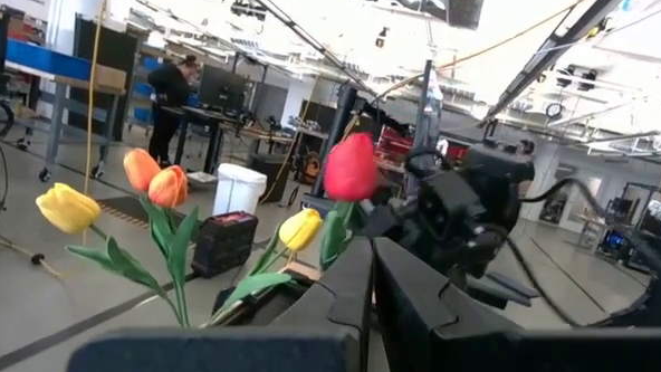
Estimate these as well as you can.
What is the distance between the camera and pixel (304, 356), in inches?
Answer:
Roughly 1.4 inches.
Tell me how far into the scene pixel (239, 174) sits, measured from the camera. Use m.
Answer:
Roughly 3.224 metres.
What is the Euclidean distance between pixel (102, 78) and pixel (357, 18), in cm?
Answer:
Roughly 328.8 centimetres.
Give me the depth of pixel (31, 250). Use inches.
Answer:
Roughly 89.9 inches.
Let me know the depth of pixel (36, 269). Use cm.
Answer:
Roughly 210.6 centimetres.
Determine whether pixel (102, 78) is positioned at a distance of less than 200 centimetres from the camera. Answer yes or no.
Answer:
No.
